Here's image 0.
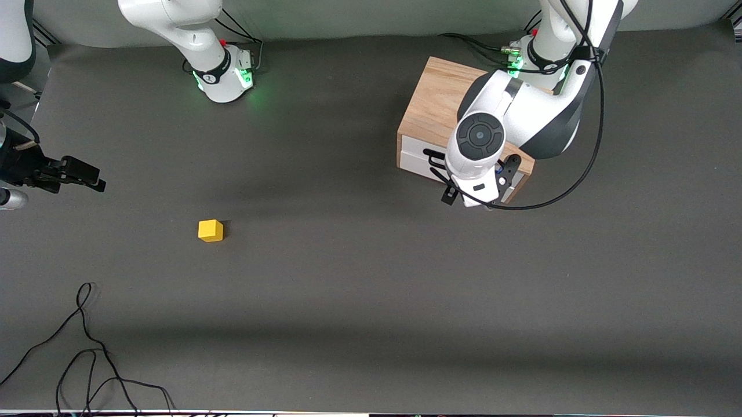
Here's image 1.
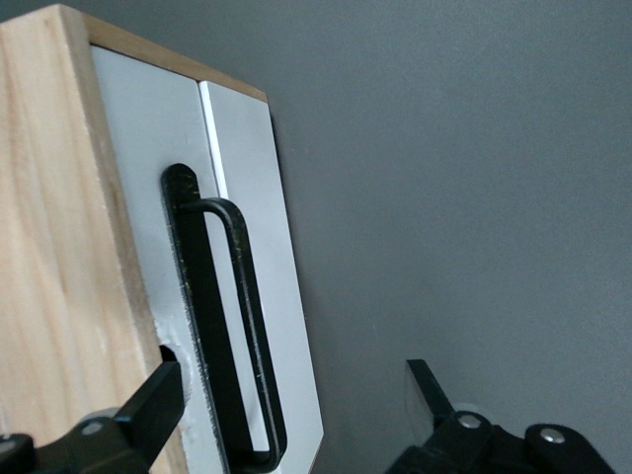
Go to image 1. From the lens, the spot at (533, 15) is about 28.2 cm away.
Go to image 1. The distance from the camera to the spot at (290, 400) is 31.4 cm.
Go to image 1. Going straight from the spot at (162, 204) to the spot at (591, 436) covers 39.0 cm.
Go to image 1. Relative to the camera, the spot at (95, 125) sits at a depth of 15.9 cm.
